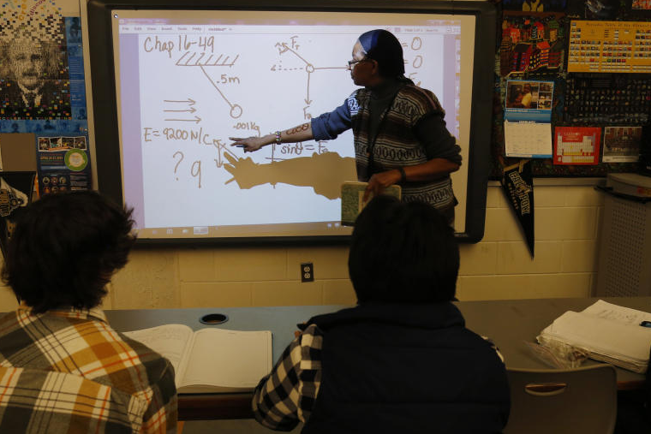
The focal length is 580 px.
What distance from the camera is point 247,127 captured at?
2.87m

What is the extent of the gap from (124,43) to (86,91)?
1.00ft

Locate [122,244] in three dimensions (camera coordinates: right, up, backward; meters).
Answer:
(-0.39, -0.05, -1.11)

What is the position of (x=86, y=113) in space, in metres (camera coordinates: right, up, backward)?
(-1.17, 0.51, -2.81)

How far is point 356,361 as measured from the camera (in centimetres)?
98

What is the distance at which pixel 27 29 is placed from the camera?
2.70 metres

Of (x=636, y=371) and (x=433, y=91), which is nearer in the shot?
(x=636, y=371)

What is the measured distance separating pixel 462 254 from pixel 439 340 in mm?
2230

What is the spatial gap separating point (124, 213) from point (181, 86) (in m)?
1.81

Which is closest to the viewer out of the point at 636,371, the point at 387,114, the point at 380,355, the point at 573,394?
the point at 380,355

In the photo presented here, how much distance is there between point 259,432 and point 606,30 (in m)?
2.62

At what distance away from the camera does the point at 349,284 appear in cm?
304

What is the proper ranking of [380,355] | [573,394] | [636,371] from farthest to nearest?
1. [636,371]
2. [573,394]
3. [380,355]

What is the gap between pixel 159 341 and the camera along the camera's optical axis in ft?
5.13

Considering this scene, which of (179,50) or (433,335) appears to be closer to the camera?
(433,335)

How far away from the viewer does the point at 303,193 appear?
294cm

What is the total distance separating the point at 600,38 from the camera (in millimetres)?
3009

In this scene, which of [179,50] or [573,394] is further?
[179,50]

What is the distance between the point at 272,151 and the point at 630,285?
1968 mm

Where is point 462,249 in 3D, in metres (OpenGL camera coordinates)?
(0.75, -0.18, -3.15)

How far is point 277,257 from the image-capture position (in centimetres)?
301

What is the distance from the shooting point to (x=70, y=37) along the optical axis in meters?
2.72

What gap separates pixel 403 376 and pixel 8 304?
2682mm
